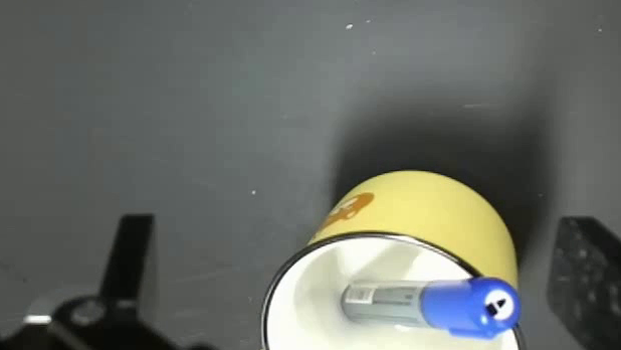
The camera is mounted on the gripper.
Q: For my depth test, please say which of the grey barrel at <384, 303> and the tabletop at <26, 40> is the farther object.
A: tabletop
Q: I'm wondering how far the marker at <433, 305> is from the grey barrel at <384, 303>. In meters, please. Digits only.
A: 0.027
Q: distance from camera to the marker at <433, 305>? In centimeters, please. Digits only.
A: 25.3
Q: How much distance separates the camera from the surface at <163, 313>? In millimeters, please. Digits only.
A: 414
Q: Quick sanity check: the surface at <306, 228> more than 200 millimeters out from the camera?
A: Yes.
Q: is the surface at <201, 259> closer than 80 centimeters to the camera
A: Yes.
